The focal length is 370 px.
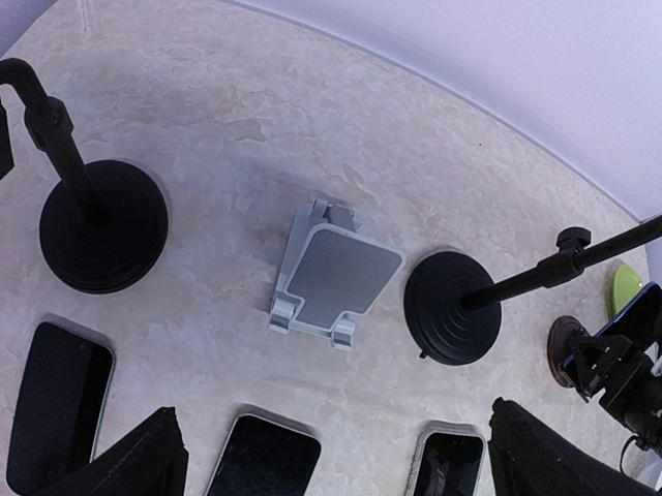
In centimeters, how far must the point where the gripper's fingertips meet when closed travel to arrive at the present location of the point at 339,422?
20.1

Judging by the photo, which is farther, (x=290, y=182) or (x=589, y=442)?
(x=589, y=442)

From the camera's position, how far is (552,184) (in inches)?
19.13

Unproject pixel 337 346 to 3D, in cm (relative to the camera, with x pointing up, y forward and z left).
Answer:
(-7.5, 27.2, -0.4)

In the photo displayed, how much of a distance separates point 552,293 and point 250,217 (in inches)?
14.84

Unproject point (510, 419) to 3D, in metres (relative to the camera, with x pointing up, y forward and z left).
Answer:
(-0.045, 0.081, -0.047)

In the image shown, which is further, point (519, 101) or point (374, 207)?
point (519, 101)

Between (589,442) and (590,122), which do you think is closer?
(589,442)

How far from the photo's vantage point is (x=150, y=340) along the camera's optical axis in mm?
246

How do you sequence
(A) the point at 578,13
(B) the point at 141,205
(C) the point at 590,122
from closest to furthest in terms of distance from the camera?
1. (B) the point at 141,205
2. (A) the point at 578,13
3. (C) the point at 590,122

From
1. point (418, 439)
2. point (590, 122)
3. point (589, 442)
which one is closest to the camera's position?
point (418, 439)

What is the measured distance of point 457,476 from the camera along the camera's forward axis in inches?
10.94

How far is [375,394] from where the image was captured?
0.292 metres

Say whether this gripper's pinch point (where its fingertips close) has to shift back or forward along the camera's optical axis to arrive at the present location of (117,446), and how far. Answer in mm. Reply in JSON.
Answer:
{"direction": "back", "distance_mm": 27}

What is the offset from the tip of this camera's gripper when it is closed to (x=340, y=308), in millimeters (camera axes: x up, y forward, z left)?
(8, 167, -5)

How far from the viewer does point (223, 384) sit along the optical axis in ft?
0.835

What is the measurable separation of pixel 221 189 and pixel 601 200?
2.080ft

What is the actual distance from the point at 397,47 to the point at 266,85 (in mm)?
215

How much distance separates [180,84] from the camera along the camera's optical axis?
1.068 ft

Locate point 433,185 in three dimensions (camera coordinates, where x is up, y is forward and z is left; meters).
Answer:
(0.070, 0.391, -0.113)

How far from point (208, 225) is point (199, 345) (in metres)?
0.098

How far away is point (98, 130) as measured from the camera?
0.281 meters

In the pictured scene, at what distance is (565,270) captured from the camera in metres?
0.217

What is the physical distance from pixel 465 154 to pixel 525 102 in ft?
0.574

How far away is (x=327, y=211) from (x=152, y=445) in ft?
0.809

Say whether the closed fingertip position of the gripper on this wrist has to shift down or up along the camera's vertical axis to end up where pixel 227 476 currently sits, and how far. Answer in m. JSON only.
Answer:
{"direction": "down", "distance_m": 0.116}

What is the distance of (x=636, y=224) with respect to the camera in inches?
22.70
